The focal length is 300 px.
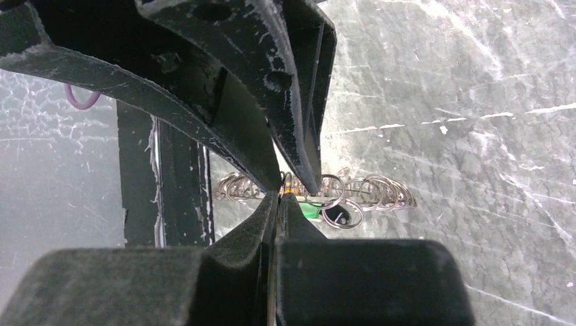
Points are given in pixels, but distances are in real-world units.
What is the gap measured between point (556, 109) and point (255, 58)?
32.2cm

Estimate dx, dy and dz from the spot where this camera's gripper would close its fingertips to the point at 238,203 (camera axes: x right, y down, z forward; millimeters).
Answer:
(-57, 29, 185)

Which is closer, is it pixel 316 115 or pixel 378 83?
pixel 316 115

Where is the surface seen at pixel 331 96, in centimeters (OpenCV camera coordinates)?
(4.1, -7.0, 31.6)

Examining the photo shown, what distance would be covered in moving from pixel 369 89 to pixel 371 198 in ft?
0.371

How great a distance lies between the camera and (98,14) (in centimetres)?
7.7

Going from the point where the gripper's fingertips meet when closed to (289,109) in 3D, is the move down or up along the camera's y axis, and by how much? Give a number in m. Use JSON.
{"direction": "up", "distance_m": 0.036}

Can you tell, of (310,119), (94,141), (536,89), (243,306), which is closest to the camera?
(243,306)

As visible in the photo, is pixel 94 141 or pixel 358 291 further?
pixel 94 141

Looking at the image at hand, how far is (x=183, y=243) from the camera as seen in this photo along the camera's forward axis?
1.132ft

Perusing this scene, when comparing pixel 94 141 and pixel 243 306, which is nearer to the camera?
pixel 243 306

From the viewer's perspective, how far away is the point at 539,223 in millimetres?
272

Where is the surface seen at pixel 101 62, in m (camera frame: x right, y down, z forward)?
(-0.050, -0.026, 0.076)

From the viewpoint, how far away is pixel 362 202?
0.305 meters

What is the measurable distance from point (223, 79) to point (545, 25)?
0.322 metres

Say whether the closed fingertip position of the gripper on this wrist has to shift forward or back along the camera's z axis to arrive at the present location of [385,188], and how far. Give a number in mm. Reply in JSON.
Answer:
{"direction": "forward", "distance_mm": 151}

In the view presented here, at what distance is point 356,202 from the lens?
306 millimetres

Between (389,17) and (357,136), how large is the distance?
0.422ft

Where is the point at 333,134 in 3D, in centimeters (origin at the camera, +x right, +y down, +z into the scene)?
(4.2, -2.9, 31.4)

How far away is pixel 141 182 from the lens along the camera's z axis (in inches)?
14.02

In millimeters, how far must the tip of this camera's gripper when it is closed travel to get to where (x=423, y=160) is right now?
200

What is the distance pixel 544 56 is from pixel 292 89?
30.9 centimetres

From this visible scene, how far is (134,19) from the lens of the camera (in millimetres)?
87

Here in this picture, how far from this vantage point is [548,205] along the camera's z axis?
0.889ft

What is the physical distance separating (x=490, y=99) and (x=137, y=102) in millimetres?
309

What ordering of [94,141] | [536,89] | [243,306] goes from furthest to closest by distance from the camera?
[94,141]
[536,89]
[243,306]

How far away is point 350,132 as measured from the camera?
311 mm
